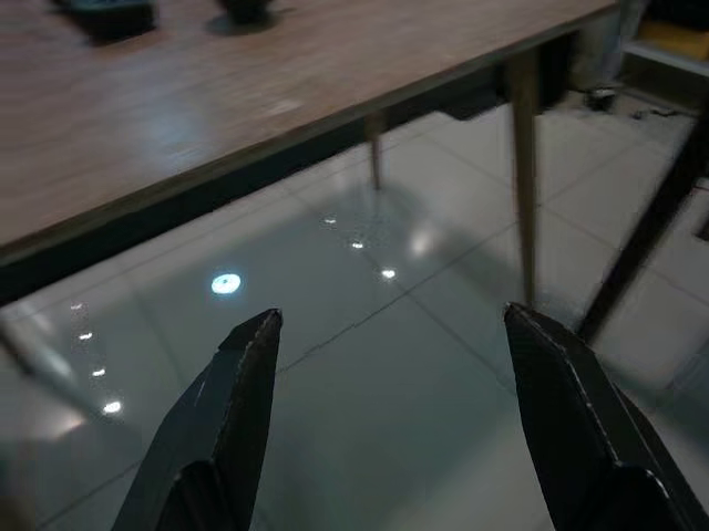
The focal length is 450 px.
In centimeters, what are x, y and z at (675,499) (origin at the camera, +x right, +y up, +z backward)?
(4.3, -3.2, -6.0)

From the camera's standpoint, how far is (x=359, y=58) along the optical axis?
1.450ft

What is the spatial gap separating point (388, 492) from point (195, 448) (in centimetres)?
83.9

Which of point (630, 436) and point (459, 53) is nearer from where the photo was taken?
point (630, 436)

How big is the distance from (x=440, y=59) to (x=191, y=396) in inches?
16.74

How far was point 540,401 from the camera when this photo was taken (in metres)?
0.091

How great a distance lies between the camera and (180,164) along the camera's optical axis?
12.52 inches

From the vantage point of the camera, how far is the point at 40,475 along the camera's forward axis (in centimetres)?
85.7

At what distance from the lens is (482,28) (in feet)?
1.586

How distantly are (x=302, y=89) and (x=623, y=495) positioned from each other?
15.42 inches

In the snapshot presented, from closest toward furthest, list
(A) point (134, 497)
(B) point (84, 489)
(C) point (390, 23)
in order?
(A) point (134, 497) < (C) point (390, 23) < (B) point (84, 489)

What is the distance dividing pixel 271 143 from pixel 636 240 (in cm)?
71.7

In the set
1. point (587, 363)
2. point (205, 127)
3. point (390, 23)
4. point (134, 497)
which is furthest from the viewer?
point (390, 23)

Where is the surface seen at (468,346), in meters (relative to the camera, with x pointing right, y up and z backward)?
(0.248, -0.185, -1.018)

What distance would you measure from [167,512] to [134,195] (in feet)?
0.916

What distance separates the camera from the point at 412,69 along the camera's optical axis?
1.353 feet

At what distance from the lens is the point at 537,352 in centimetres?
9.2

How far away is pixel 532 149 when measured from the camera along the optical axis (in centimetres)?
74.2

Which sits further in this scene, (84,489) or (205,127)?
(84,489)

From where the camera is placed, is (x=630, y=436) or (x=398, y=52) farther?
(x=398, y=52)

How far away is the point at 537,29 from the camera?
470 millimetres

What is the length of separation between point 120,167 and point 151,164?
2.2 centimetres

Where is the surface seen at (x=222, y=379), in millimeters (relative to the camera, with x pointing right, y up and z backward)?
(-25, -21, -81)
